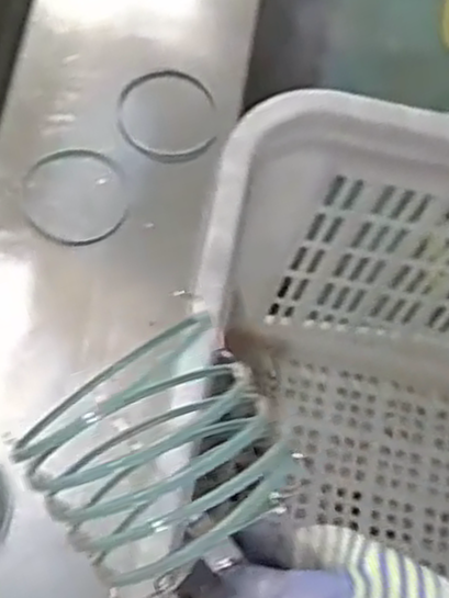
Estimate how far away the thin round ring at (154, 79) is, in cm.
86.8
